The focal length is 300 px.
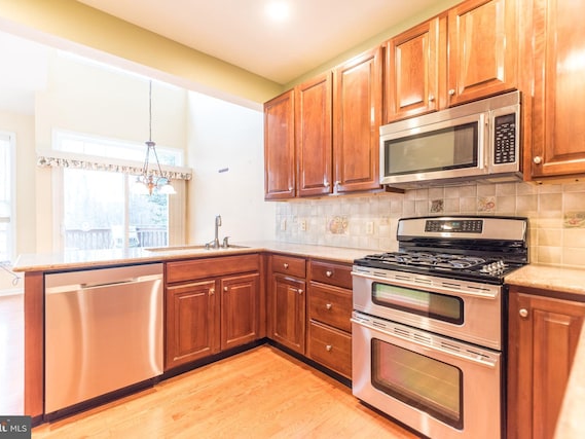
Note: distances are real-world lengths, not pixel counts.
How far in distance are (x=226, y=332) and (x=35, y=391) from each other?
3.98 feet

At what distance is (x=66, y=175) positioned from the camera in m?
4.56

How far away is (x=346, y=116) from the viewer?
92.2 inches

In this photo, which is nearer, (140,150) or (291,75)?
(291,75)

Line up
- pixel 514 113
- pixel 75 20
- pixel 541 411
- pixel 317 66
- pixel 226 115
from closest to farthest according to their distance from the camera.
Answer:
pixel 541 411 < pixel 514 113 < pixel 75 20 < pixel 317 66 < pixel 226 115

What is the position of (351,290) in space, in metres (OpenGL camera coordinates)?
(0.39, -0.48, -2.02)

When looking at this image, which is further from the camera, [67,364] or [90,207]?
[90,207]

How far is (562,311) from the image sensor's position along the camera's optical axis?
1.22m

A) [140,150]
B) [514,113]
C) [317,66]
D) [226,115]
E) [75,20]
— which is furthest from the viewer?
[140,150]

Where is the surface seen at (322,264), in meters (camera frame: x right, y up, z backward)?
(0.22, -0.34, -2.22)

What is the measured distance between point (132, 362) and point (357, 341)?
4.91 feet

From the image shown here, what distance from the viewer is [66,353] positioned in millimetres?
1749

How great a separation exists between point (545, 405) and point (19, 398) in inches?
117

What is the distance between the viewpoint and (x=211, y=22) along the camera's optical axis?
2245 mm

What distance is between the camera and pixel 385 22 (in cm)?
229

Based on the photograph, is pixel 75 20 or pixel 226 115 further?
pixel 226 115

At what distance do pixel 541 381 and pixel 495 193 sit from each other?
107 centimetres

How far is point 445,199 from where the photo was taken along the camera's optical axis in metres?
2.11

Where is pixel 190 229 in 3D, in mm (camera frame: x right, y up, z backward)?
(-1933, -197, -5656)

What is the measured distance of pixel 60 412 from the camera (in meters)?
1.77

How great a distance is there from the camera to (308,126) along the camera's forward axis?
2.64 m

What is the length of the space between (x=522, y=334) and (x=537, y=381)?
0.19 meters

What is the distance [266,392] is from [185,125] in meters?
5.16
